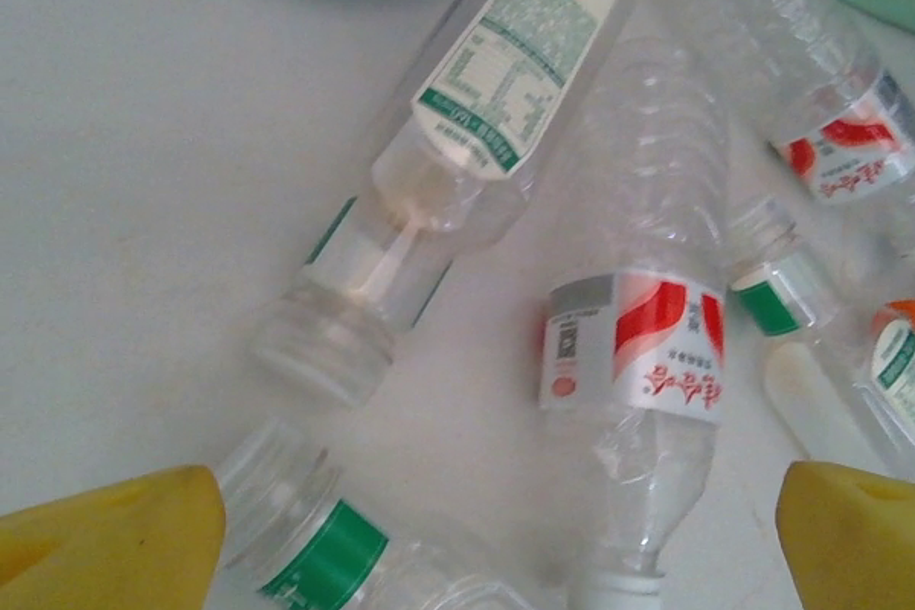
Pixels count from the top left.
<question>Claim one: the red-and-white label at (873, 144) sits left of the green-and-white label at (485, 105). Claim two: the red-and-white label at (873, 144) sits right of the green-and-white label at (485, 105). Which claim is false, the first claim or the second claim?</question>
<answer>The first claim.</answer>
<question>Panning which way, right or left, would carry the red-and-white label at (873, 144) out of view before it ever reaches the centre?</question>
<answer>Left.</answer>
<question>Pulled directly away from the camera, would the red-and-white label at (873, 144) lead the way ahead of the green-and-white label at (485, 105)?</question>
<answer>Yes.</answer>
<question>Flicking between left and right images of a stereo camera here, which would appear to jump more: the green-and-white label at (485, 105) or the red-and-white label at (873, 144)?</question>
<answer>The green-and-white label.</answer>
